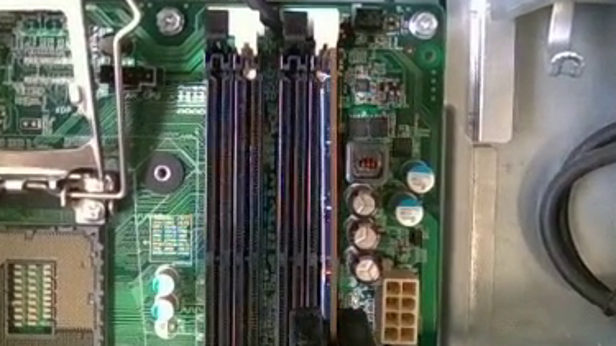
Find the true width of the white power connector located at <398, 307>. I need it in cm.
1.2 centimeters

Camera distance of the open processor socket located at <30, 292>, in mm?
188 millimeters

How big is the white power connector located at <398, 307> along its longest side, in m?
0.020 meters

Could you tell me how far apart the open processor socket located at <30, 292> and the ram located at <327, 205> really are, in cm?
9.1 centimeters

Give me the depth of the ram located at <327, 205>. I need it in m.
0.174 meters

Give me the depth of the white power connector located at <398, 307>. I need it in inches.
7.0 inches

